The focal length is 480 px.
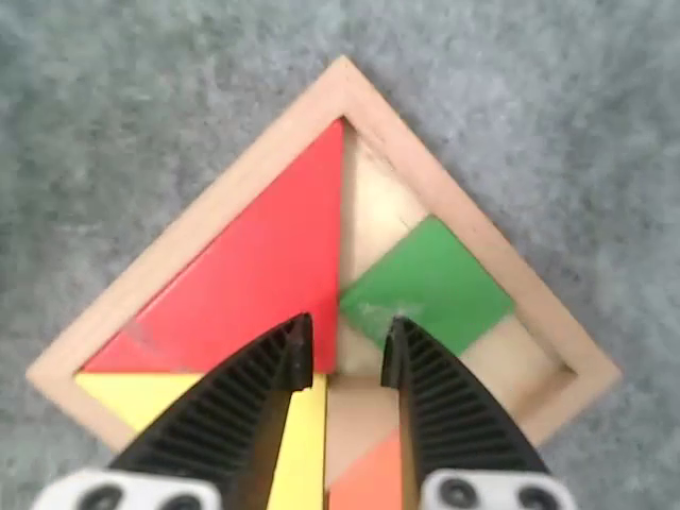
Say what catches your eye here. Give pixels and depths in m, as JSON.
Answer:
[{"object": "large red triangle", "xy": [266, 266], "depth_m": 0.129}, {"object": "yellow triangle", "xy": [302, 436], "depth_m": 0.141}, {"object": "square wooden tray", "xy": [207, 213], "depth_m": 0.125}]

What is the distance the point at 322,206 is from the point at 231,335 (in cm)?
4.3

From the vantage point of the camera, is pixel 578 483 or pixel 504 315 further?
pixel 578 483

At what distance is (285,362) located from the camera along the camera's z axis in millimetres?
108

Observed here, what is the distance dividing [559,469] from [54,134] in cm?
18.4

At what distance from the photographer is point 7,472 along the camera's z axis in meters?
0.147

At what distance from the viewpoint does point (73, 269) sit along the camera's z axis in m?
0.134

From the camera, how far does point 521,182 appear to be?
0.139 metres

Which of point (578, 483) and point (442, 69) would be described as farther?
point (578, 483)

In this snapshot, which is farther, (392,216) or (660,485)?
(660,485)

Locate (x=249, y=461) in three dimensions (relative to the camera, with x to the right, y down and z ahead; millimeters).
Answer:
(-17, 35, 82)

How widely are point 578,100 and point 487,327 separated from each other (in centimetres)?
6.9

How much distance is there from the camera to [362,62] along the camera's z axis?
12.8 cm

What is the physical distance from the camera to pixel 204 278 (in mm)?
128

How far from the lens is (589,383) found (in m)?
0.145

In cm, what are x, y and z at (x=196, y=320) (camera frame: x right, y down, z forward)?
(-4.2, 1.8, 13.1)

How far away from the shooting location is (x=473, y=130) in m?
0.134

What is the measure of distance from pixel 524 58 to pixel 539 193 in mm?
37
